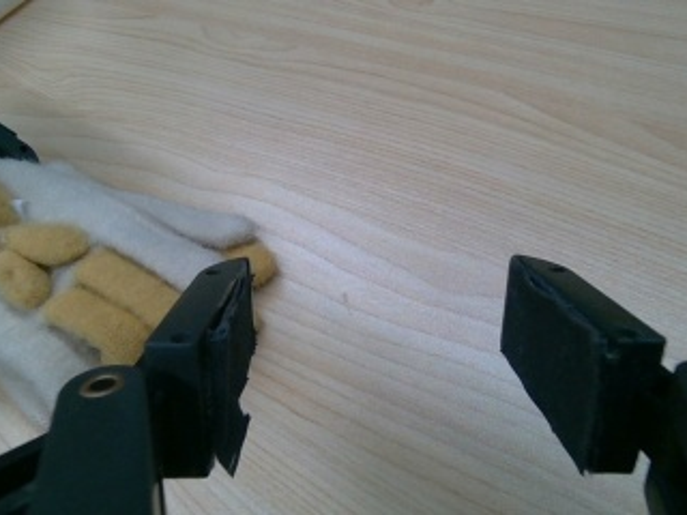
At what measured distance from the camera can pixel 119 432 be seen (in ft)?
0.18

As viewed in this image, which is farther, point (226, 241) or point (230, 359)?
point (226, 241)

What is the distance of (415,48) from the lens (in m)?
0.26

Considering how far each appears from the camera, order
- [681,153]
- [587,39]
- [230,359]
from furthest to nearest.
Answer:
[587,39], [681,153], [230,359]

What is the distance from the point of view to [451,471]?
152 mm

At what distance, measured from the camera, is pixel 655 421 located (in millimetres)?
67

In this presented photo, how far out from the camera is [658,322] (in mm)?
167

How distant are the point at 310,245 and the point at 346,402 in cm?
7.0

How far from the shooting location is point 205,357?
71 millimetres

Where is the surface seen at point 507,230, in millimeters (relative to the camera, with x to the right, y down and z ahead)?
(68, -11, 195)

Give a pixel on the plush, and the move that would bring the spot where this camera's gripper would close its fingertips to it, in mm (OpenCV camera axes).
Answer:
(46, 275), offset (-116, 0, 55)

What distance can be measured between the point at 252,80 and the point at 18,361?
0.616 ft

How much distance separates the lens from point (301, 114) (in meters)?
0.25

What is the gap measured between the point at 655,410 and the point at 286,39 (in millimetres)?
281

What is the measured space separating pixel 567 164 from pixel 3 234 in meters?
0.23

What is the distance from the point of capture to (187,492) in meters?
0.16

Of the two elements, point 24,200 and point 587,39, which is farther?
point 587,39

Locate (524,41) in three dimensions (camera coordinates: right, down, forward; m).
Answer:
(0.098, -0.117, 0.252)
